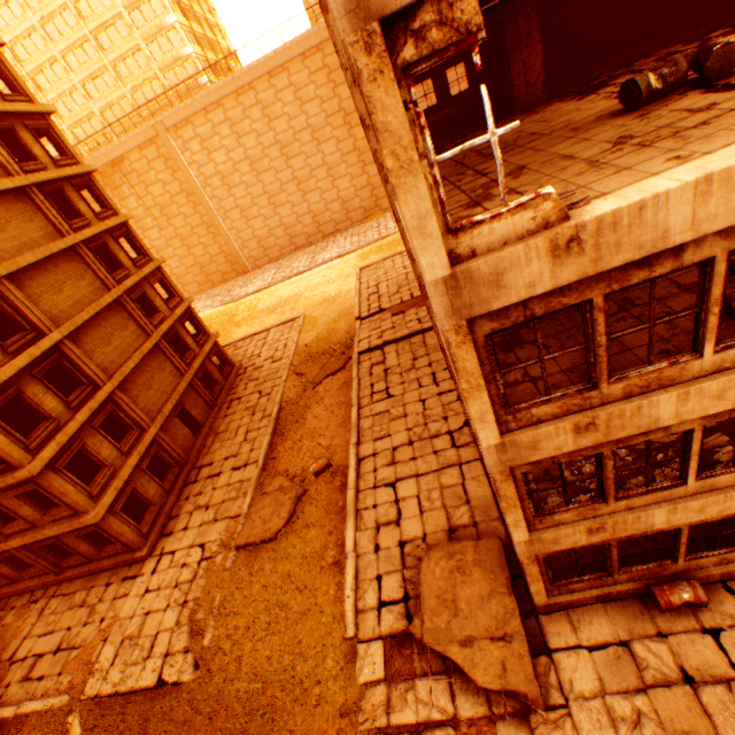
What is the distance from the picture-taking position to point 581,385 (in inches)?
216

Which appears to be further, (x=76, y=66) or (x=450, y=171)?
(x=76, y=66)

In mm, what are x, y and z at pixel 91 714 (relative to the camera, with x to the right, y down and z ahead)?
(-9318, 11720, 12398)

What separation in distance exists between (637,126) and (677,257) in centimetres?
313

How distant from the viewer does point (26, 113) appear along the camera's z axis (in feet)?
60.8

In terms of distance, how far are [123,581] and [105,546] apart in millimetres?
1994

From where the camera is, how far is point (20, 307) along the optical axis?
50.3 ft

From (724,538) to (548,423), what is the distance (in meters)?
7.05

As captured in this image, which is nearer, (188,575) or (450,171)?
(450,171)

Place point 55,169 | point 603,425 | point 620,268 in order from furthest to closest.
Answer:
point 55,169
point 603,425
point 620,268

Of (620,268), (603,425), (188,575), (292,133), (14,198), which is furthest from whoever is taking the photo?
(292,133)

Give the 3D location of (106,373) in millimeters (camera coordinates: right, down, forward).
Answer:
(-13019, 315, 18312)

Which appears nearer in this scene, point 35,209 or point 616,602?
point 616,602

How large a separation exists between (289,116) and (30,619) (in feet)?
152

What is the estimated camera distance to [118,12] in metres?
42.2

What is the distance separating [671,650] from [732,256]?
26.7 feet

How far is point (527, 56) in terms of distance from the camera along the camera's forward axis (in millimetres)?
10844

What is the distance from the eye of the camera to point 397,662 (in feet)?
32.1

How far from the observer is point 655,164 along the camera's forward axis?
453 centimetres

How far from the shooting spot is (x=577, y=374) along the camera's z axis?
638cm

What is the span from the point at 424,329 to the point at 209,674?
1784 cm

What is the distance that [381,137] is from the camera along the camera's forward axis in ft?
11.5

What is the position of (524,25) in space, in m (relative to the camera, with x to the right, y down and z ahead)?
(4.46, -9.72, 10.45)
